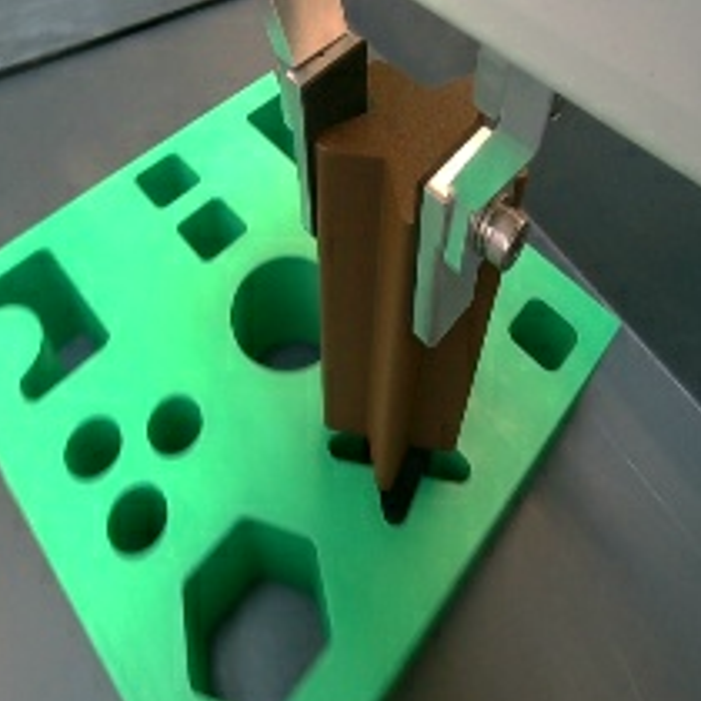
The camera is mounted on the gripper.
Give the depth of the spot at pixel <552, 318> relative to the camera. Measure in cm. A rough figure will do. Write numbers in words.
Twenty-five centimetres
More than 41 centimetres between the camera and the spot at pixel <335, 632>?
Nope
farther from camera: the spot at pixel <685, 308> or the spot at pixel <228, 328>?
The spot at pixel <685, 308>
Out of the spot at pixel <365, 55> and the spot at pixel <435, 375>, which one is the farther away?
The spot at pixel <435, 375>
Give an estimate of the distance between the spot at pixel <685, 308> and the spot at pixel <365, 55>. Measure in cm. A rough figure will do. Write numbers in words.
Twenty-four centimetres
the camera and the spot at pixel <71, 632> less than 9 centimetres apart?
Nope
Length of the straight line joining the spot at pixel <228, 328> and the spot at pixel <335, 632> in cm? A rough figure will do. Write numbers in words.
Eleven centimetres
